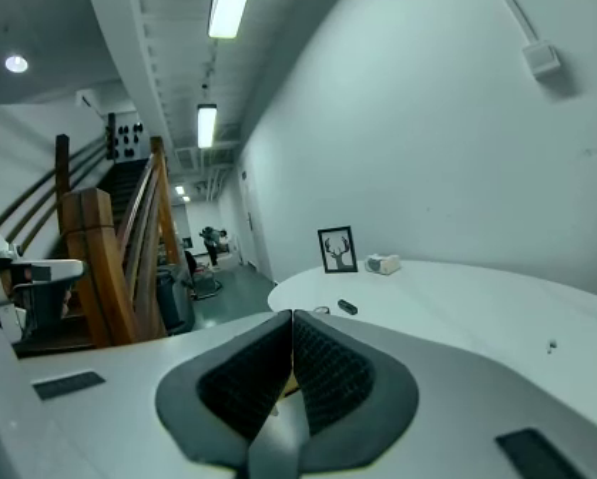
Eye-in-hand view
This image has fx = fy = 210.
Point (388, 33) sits 63 centimeters from the camera.
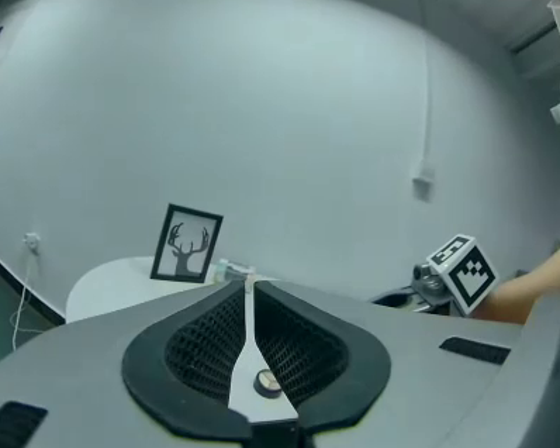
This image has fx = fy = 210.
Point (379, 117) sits 82 centimeters from the camera.
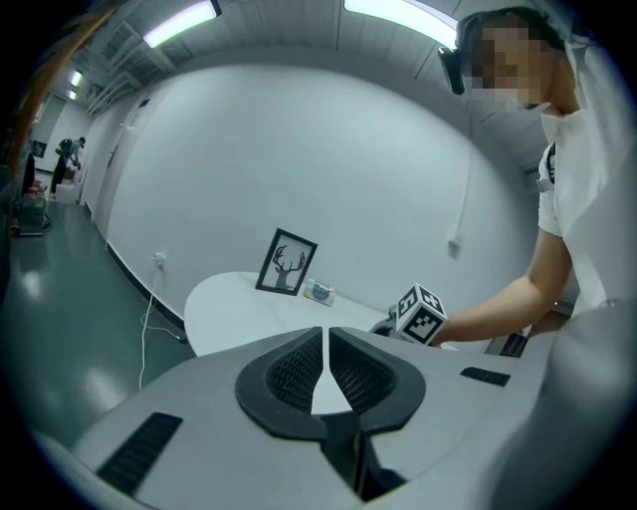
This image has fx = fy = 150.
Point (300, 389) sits 7 centimeters from the camera.
